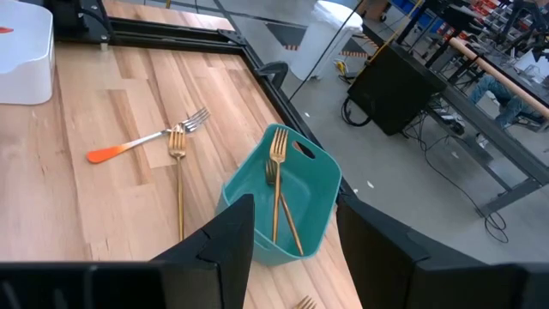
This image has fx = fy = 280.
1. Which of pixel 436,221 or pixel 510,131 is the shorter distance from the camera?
Pixel 436,221.
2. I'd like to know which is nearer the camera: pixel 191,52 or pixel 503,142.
Pixel 191,52.
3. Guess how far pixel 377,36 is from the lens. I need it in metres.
Roughly 3.56 metres.
